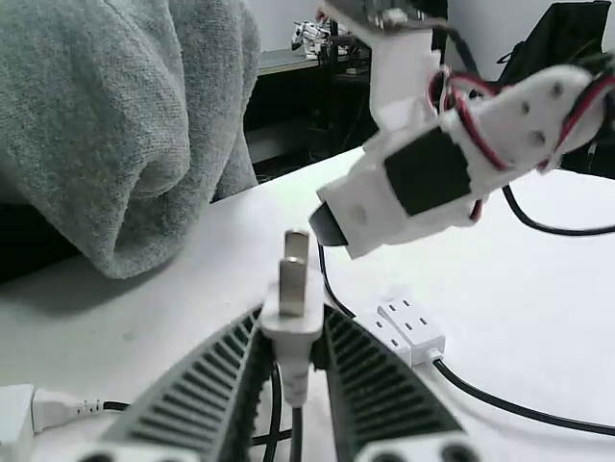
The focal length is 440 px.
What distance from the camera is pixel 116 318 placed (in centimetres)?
31.8

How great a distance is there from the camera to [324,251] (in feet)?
1.27

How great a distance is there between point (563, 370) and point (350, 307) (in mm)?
140

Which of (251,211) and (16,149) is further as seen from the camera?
(251,211)

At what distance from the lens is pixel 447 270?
361mm

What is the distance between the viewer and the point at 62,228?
0.33 metres

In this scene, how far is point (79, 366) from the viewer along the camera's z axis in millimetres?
284

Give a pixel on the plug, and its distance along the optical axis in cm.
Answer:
(293, 328), 11.7 cm

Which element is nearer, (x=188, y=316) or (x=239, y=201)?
(x=188, y=316)

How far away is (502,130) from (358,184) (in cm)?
5.9

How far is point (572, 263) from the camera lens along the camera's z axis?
14.44 inches

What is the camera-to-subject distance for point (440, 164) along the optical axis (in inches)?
6.95

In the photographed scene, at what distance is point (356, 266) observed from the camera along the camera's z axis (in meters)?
0.36

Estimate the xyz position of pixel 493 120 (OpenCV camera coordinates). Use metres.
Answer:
(0.076, -0.041, 0.170)

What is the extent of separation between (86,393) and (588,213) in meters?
0.46

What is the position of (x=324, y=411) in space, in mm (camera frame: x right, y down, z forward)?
(15, 108, 256)

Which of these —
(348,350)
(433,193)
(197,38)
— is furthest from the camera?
(197,38)
